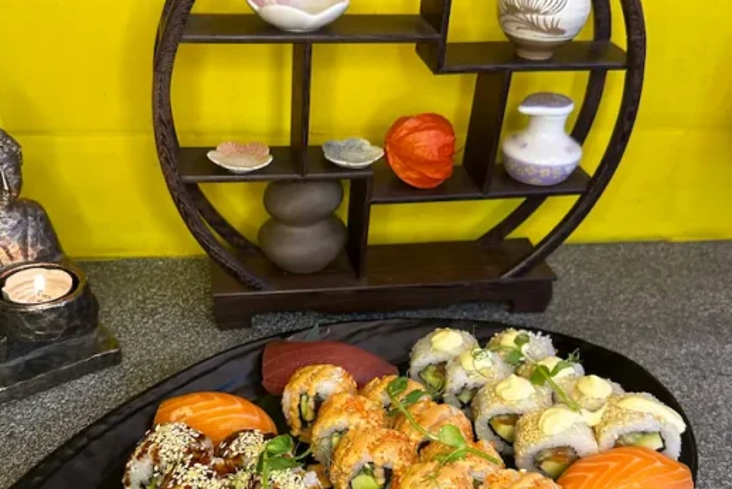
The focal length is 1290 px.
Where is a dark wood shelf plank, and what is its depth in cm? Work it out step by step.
Pixel: (323, 36)
Opposite edges: (184, 30), (436, 30)
Apparent size = 436 - 184 = 252 px
Actual size ≈ 13.8 cm
Distance = focal length * actual size / apparent size = 1290 * 13.8 / 252 = 70.6 cm
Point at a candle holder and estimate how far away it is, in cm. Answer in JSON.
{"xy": [20, 281], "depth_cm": 71.7}
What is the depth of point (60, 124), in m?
0.79
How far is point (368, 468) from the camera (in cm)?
61.4
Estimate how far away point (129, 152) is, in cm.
80.4
